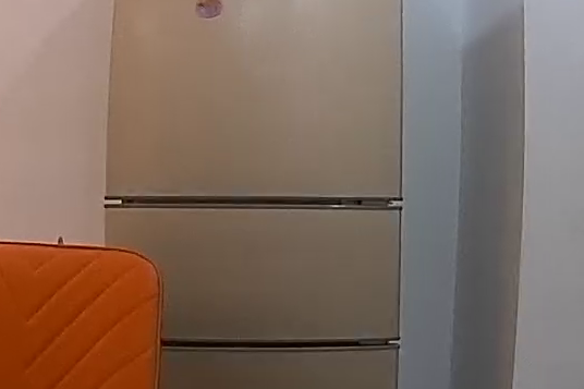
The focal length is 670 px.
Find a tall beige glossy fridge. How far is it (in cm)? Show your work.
Pixel: (254, 134)
Edge pixels: (109, 130), (400, 136)
Size in the image = √((400 - 109)² + (136 - 130)²) = 291 px
Physical size ≈ 50.7 cm
Depth = focal length × physical size / size in the image = 670 × 50.7 / 291 = 116.7 cm
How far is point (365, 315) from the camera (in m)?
1.165
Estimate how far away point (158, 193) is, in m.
1.110
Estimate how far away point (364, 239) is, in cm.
115.7
